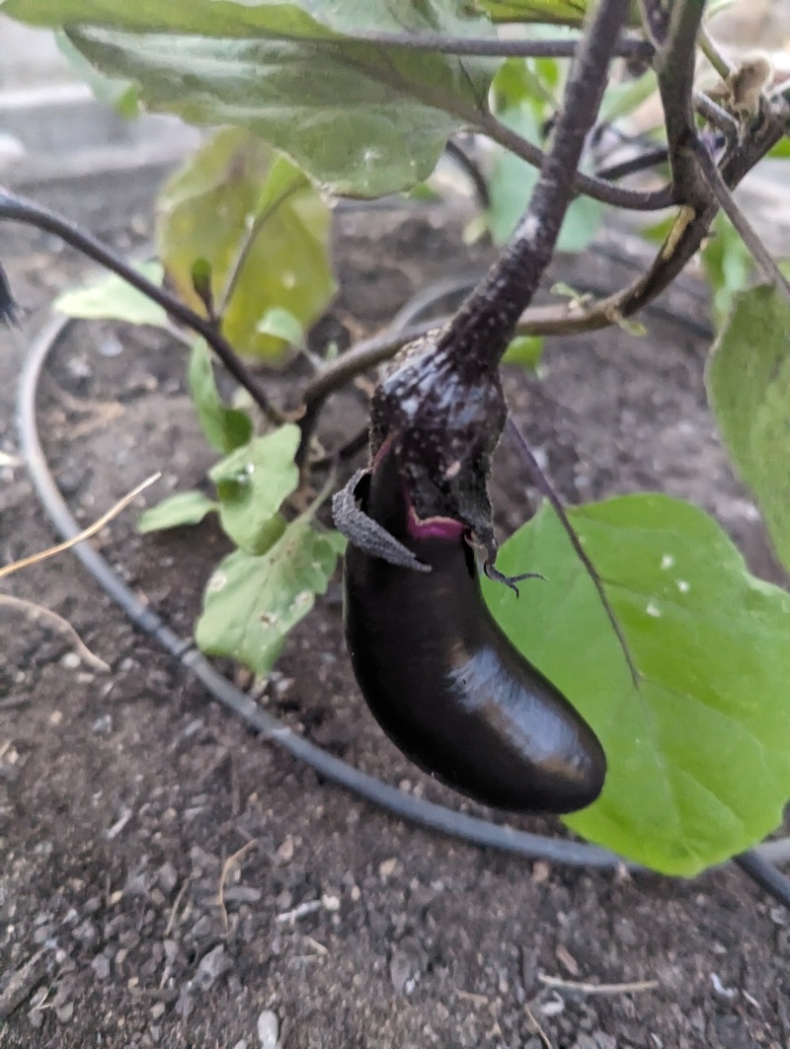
Query: How far off is the dark purple eggplant located at column 456, row 665 from whoever took this picture (mm)? Tell me briefly.
Result: Looks like 279 mm.
Query: Give me the direct distance from the large green leaf located at column 308, row 98 to the plant branch located at column 567, row 311. Answer in mm. Tell me briefly.
Result: Approximately 125 mm.
Query: From this vantage point, how far off is the large green leaf located at column 308, row 98 (mm)? Tell me briefly.
Result: About 305 mm.
Query: How much is the distance from point column 298, row 594 to the dark purple eggplant located at column 456, row 665 (mm)? Answer in a sentence.
Result: It comes to 123 mm.
Query: Based on this photo, what's the distance between point column 310, row 547 and point column 146, row 836 (mm)? Tell me briefly.
Result: Roughly 127 mm.
